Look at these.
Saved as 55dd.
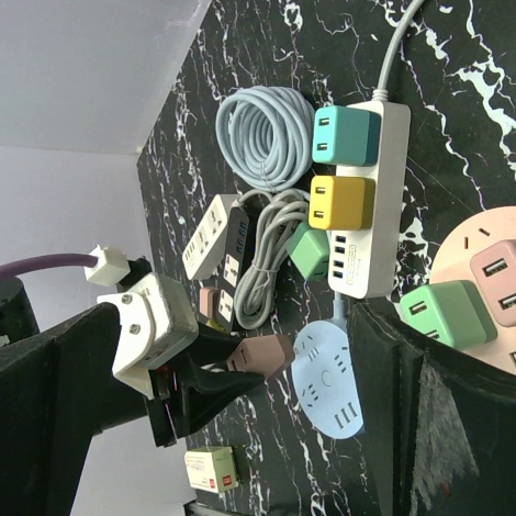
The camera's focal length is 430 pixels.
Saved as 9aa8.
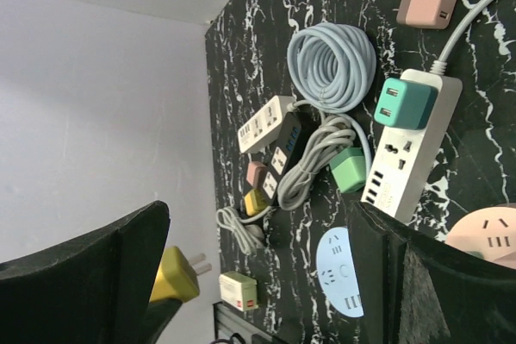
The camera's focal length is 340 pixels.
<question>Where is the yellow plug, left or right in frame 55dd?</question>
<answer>right</answer>
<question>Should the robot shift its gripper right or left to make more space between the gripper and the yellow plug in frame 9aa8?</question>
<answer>right</answer>
